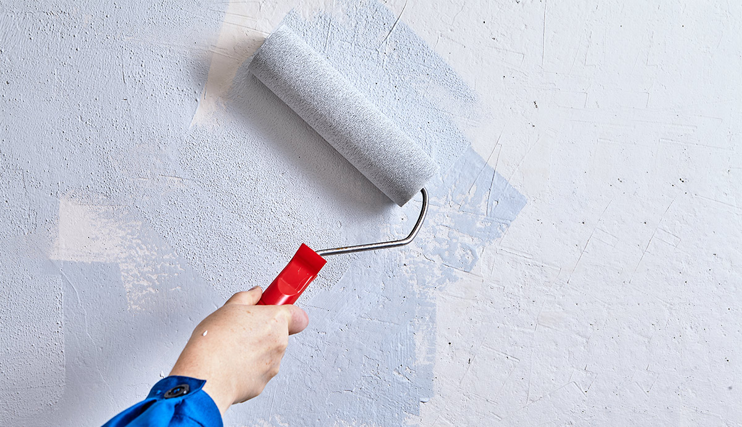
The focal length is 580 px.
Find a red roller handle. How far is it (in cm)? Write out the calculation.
Position in the image: (293, 278)
Endpoints: (267, 304), (316, 252)
Apparent span = sqrt((316 - 267)^2 + (304 - 252)^2) = 71 px
Physical span ≈ 5.9 cm
Depth = focal length * physical span / apparent span = 580 * 5.9 / 71 = 48.2 cm
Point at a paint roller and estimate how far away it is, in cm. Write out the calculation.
Position in the image: (344, 137)
Endpoints: (284, 25), (364, 250)
Apparent span = sqrt((364 - 284)^2 + (250 - 25)^2) = 239 px
Physical span ≈ 21.3 cm
Depth = focal length * physical span / apparent span = 580 * 21.3 / 239 = 51.7 cm
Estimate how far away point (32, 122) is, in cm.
53.9
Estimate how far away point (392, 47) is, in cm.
55.7
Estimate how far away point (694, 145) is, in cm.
57.7
